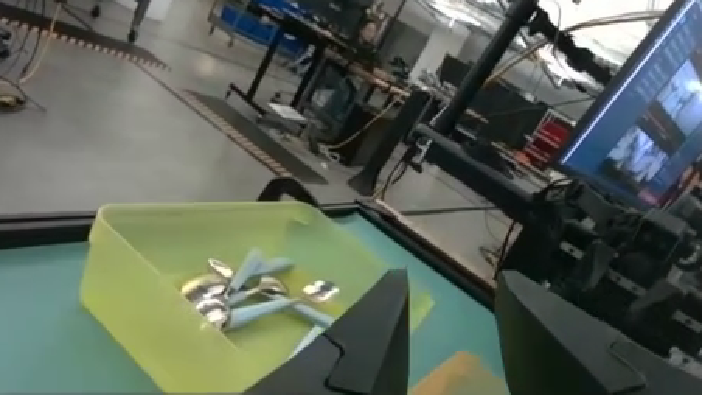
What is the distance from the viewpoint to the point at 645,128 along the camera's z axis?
3.233ft

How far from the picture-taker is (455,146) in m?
1.172

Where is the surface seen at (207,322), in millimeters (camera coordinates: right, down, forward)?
(-85, 75, 310)

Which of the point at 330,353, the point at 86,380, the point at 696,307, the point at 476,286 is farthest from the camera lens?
the point at 476,286

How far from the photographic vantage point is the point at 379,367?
6.4 cm

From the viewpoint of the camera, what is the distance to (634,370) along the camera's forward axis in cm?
6.0

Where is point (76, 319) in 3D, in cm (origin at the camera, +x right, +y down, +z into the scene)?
(-18.6, 8.4, 36.5)

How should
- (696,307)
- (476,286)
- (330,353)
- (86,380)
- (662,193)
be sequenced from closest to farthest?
1. (330,353)
2. (86,380)
3. (696,307)
4. (476,286)
5. (662,193)

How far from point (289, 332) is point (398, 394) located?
0.399m

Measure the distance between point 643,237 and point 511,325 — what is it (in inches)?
20.91

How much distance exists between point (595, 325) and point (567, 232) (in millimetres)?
548

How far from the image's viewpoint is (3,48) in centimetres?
326.1

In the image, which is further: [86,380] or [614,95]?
[614,95]

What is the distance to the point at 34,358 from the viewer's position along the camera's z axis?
12.73 inches

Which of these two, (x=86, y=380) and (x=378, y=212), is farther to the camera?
(x=378, y=212)

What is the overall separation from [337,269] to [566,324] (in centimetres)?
46.7

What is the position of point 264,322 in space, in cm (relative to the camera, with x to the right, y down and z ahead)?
(-7.6, 11.2, 45.9)

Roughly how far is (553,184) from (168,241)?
0.674m

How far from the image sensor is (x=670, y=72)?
91.9 centimetres

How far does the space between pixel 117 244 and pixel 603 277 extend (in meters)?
0.482

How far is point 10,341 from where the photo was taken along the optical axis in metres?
0.327

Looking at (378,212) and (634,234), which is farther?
(378,212)

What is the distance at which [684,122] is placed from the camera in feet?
3.526
